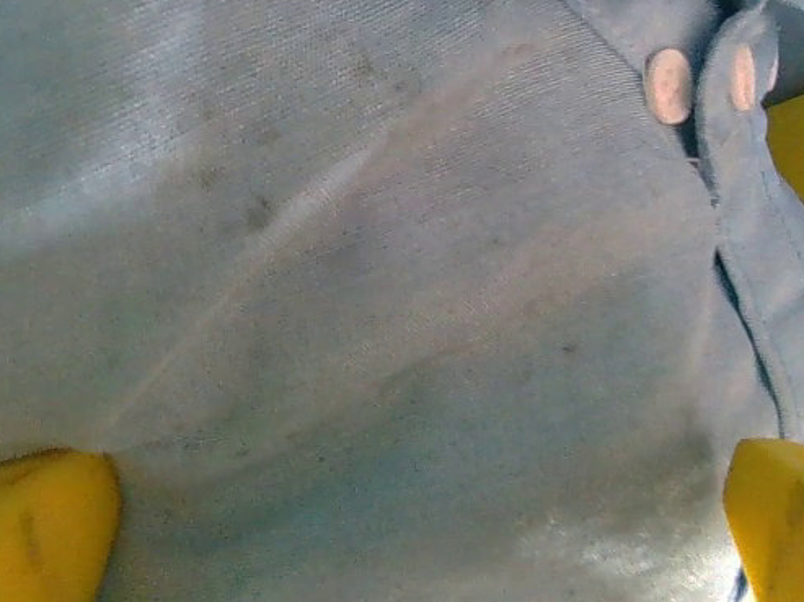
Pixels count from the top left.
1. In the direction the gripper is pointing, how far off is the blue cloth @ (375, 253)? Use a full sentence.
The remaining forward travel before the fingers are even with the blue cloth @ (375, 253) is 0.013 metres.
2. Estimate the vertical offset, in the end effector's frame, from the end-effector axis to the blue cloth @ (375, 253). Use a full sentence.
The gripper's vertical error to the blue cloth @ (375, 253), expressed in its own frame, is 0.030 metres up.
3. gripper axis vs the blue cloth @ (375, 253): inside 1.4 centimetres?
No.
